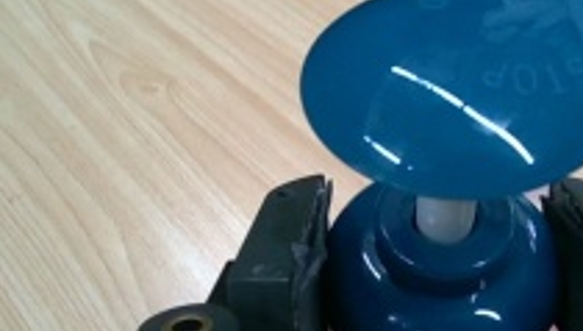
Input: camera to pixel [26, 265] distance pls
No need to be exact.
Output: about 293 mm
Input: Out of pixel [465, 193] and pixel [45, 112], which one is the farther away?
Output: pixel [45, 112]
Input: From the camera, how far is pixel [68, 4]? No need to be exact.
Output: about 418 mm
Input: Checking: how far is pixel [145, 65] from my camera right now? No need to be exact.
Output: about 372 mm
